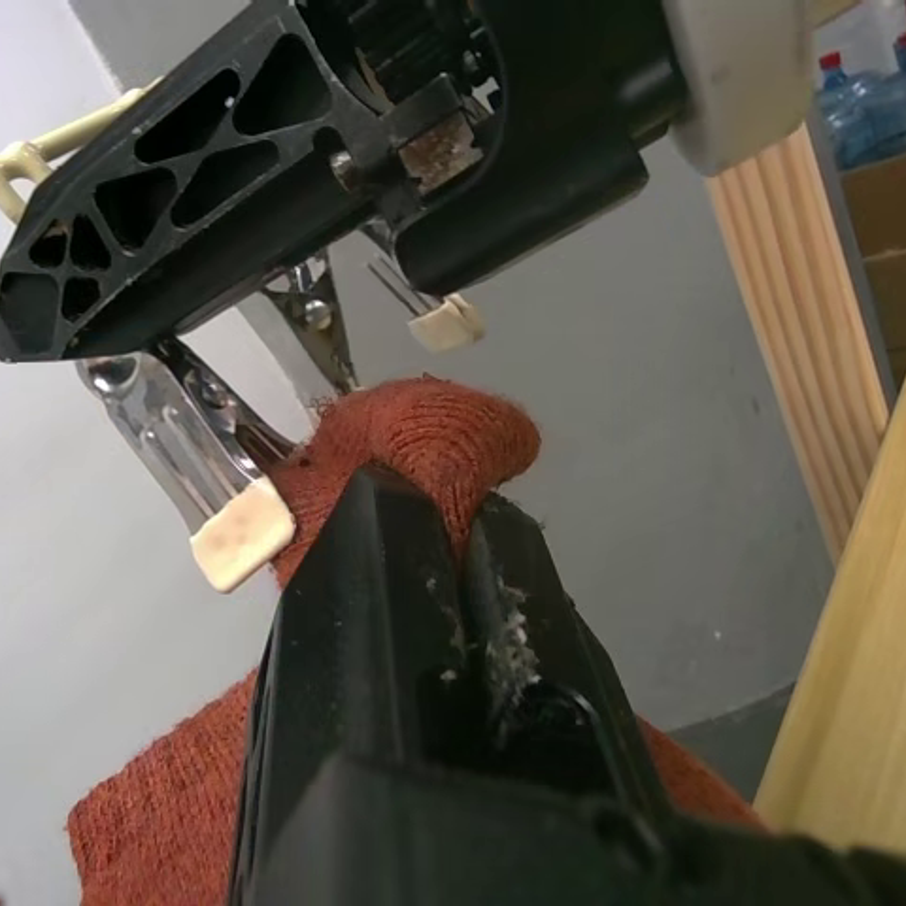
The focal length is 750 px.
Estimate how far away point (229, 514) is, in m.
0.112
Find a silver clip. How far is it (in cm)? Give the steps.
Location: (204, 444)
Endpoints: (154, 476), (253, 414)
Span in pixels = √((253 − 154)² + (476 − 414)²) = 117 px
Physical span ≈ 2.0 cm
Distance = focal length × physical span / span in pixels = 750 × 2.0 / 117 = 12.8 cm
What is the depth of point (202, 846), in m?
0.087
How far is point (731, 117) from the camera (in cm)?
8.2
